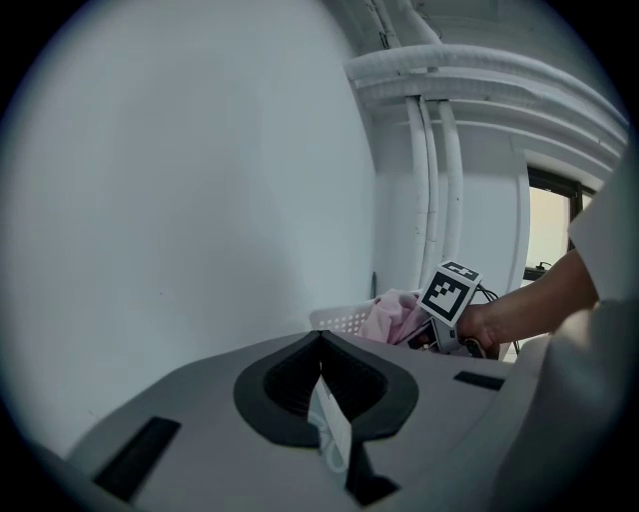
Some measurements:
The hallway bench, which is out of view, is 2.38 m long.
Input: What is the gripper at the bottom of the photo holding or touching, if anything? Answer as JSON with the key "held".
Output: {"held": "a thin, light-coloured flat piece, possibly a tag or fabric"}
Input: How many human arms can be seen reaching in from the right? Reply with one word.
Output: One
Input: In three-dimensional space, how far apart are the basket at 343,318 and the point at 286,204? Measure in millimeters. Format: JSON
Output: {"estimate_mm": 292}
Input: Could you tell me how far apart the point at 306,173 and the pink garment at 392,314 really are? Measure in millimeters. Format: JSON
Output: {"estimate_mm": 396}
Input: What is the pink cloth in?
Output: A white basket
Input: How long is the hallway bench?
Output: The hallway bench is 2.38 m long.
